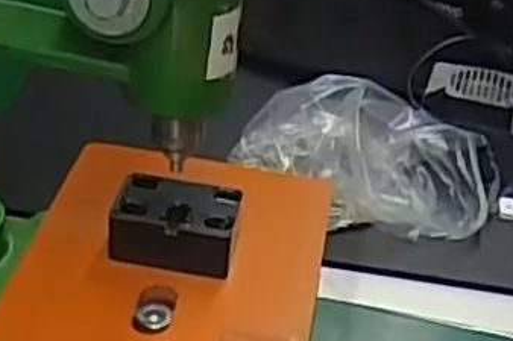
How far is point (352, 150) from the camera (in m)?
0.481
